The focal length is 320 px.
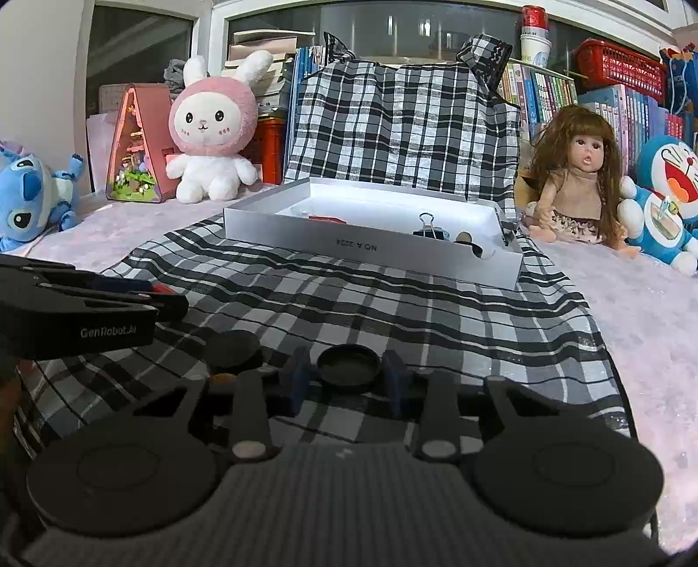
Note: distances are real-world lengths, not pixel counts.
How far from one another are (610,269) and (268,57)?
25.61 inches

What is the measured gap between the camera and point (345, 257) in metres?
0.302

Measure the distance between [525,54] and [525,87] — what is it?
0.439 ft

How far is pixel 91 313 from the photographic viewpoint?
0.103 m

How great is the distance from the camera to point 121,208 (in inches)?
19.60

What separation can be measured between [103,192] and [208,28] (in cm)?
61.3

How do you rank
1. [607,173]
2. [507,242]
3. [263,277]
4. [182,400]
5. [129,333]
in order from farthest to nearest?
[607,173]
[507,242]
[263,277]
[129,333]
[182,400]

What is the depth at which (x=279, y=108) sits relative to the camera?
557mm

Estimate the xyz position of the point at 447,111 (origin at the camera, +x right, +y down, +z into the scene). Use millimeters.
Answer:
(175, -285, 486)

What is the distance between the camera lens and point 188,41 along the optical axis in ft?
2.283

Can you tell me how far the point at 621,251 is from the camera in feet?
1.252

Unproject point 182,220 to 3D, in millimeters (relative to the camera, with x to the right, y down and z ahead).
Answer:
(-232, -83, 420)

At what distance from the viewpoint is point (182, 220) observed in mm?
420

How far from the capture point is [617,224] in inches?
14.89

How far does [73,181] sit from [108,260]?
12.52 inches

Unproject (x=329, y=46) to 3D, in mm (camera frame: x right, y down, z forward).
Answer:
(-30, -451, 517)

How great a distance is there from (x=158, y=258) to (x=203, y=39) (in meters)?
0.876

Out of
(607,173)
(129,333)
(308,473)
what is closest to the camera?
(308,473)

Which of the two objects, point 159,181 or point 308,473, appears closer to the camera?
point 308,473

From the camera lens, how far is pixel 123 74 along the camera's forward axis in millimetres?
546

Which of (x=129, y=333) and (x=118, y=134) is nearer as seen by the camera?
(x=129, y=333)

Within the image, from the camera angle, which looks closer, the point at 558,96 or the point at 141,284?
the point at 141,284

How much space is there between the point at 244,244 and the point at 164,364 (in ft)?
0.615
